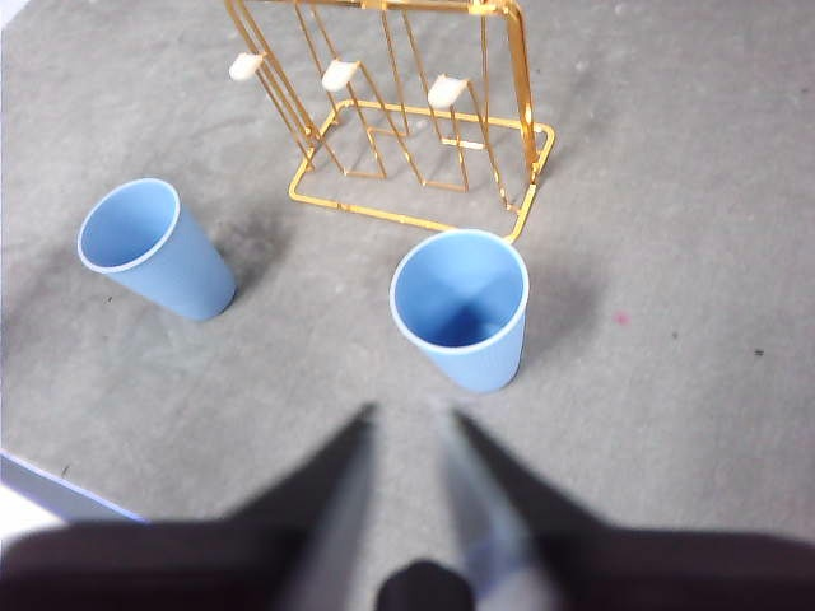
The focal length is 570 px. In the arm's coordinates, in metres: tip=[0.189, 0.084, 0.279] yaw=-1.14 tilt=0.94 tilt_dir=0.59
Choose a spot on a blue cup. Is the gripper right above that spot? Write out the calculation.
Blue cup: pixel (140, 238)
Going straight down, the gripper lands at: (502, 571)
Gap right in the image ≈ -0.276 m
Gap up in the image ≈ 0.247 m
Image right, in the arm's axes = (cos(yaw), sin(yaw)) = (cos(-1.14), sin(-1.14)) = (0.418, -0.909)
Image up, in the arm's axes = (-sin(yaw), cos(yaw)) = (0.909, 0.418)
Move = gap right × image right + gap up × image up = -0.276 × (0.418, -0.909) + 0.247 × (0.909, 0.418) = (0.109, 0.354) m
Goal = tip + move = (0.189, 0.084) + (0.109, 0.354) = (0.298, 0.438) m
Length of the move = √(0.109² + 0.354²) = 0.370 m
Lined up (within 0.02 m)? 0.370 ≥ 0.02, so no
